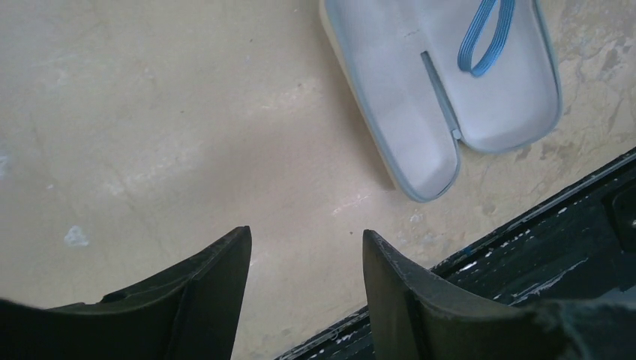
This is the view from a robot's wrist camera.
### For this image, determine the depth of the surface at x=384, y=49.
approximately 266 mm

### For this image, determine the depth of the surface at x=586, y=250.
approximately 333 mm

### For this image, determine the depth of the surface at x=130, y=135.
approximately 241 mm

